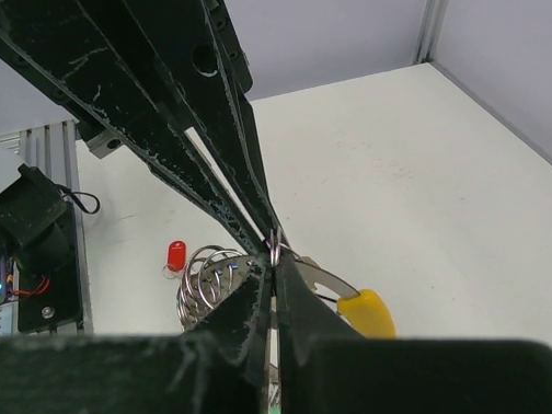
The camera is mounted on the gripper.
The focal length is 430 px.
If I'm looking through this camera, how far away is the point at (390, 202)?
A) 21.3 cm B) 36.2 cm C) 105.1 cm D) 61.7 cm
D
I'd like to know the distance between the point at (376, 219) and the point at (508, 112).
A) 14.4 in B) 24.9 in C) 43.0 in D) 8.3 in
A
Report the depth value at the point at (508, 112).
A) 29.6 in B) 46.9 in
A
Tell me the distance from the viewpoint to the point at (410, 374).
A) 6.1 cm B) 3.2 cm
B
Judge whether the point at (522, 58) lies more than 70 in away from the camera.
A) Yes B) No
B
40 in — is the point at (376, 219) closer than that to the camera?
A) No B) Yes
B
